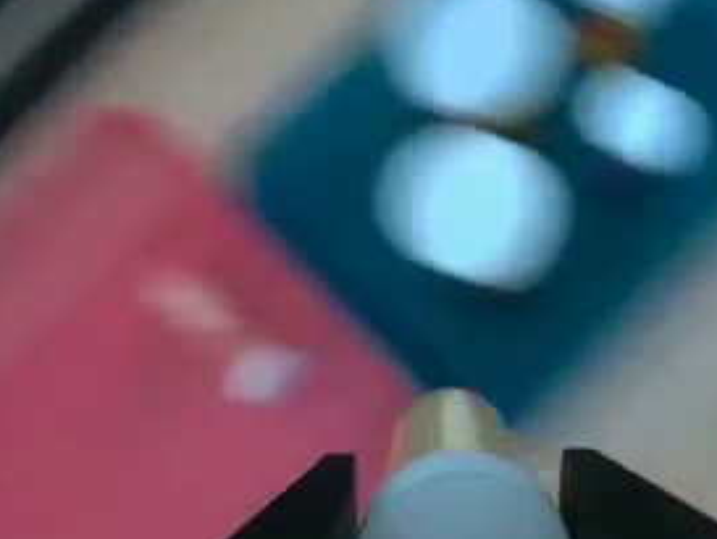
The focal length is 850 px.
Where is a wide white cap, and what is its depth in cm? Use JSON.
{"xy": [471, 193], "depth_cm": 26.0}
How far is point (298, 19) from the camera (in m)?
0.347
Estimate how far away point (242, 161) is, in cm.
28.0
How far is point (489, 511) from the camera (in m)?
0.099
